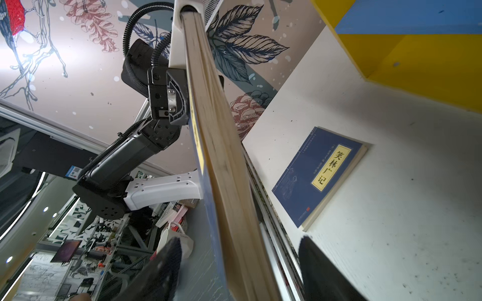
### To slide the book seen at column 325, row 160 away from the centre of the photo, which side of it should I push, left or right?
Left

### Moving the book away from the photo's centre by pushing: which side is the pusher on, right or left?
Left

